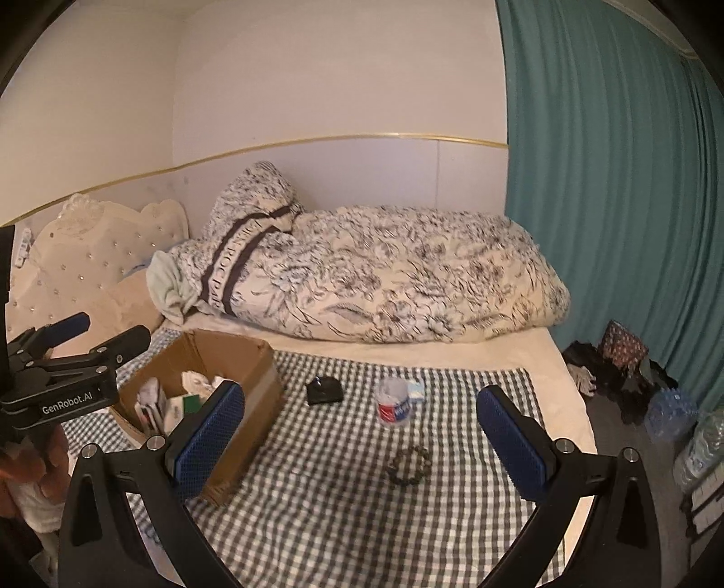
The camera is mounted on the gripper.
camera-to-cardboard box @ column 257, row 376 distance: 43.1 cm
farther object (the red-blue label @ column 394, row 410 | the small blue-white packet @ column 416, row 391): the small blue-white packet
line length the red-blue label @ column 394, row 410 to the cardboard box @ column 257, row 376: 23.7 cm
